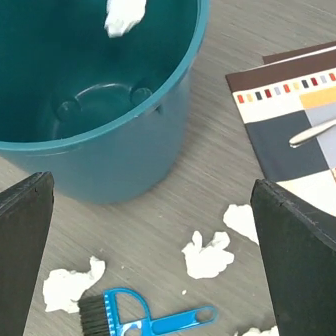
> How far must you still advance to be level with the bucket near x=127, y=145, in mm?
111
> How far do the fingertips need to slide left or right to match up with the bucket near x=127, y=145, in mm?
left by 22
